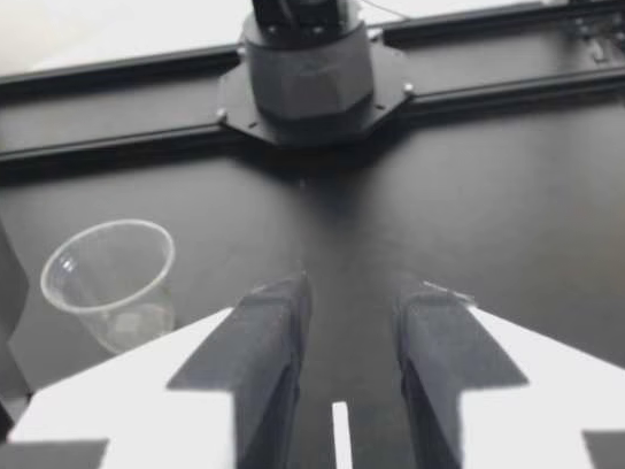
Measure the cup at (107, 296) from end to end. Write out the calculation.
True size ≈ 9.6 cm
Endpoints: (107, 222), (107, 350)
Apparent size = 350 − 222 = 128 px
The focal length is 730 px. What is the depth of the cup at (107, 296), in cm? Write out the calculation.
Distance from the camera = focal length × true size ÷ apparent size = 730 × 9.6 ÷ 128 = 54.8 cm
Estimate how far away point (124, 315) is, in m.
0.506
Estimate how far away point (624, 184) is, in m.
0.633
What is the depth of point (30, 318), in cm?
58.7
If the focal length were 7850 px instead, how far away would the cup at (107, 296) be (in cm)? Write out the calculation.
Distance from the camera = focal length × true size ÷ apparent size = 7850 × 9.6 ÷ 128 = 588.8 cm
